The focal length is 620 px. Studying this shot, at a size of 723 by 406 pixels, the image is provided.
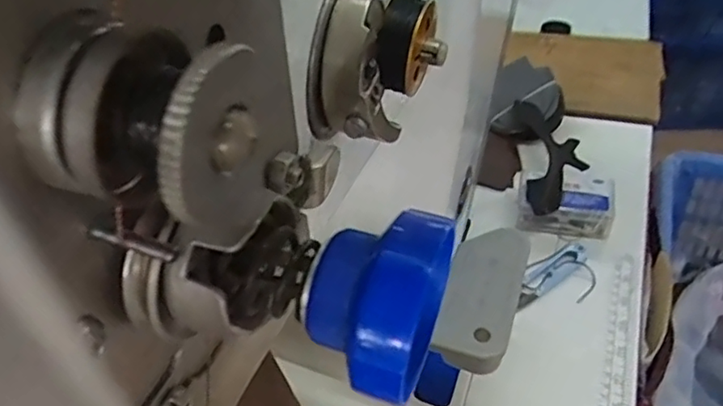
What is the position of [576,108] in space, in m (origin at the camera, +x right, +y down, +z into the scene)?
(0.244, -0.107, 0.704)

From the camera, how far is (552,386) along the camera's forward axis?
460mm

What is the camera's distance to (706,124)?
1813mm

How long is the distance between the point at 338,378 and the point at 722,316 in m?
0.47

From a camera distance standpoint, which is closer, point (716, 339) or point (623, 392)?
point (623, 392)

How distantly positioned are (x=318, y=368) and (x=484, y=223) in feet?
0.73

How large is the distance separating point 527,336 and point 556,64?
41.2cm

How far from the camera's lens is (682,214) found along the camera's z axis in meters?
0.95

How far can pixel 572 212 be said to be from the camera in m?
0.56

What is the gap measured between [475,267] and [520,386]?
106 mm

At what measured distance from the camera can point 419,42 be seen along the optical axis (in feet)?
0.46

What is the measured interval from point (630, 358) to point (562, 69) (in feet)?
1.35

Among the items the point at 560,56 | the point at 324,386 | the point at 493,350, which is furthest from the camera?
the point at 560,56

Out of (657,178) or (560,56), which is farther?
(657,178)

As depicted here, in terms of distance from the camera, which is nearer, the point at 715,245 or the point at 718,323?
the point at 718,323

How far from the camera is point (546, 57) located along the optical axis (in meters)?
0.78

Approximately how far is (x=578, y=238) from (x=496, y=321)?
214 millimetres

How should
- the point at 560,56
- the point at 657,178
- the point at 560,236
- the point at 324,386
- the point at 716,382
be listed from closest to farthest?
the point at 324,386
the point at 560,236
the point at 716,382
the point at 560,56
the point at 657,178

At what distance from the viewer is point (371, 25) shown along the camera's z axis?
4.88 inches

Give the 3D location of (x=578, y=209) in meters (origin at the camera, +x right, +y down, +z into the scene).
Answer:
(0.197, 0.006, 0.563)

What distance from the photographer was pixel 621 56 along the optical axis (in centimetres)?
75.8

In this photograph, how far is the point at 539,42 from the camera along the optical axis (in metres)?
0.80

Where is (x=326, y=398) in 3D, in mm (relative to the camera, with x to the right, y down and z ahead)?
(-26, 142, 451)
